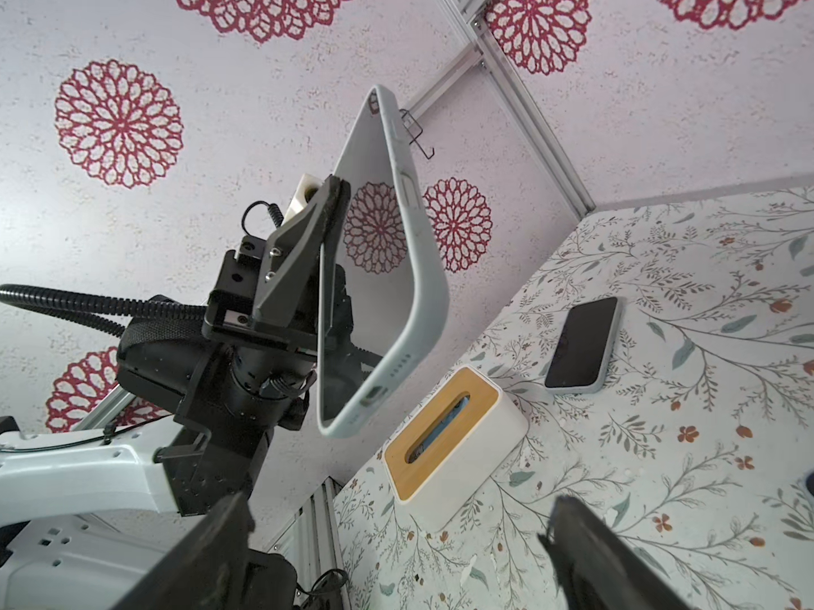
Is 90 centimetres more than the distance from the fingertips to the phone at (576, 370)? (Y/N)
Y.
